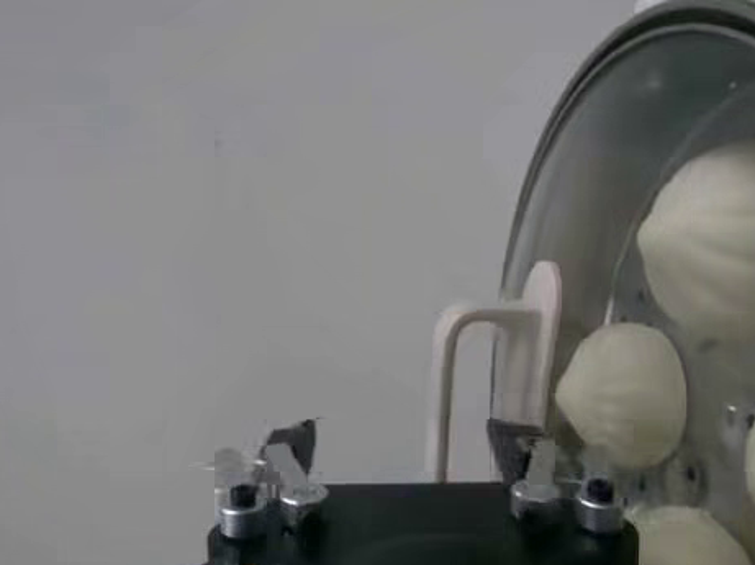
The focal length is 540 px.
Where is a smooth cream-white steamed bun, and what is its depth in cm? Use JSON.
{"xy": [741, 218], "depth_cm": 20.3}
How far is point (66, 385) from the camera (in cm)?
55.2
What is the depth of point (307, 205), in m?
0.532
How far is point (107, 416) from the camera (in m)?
0.555
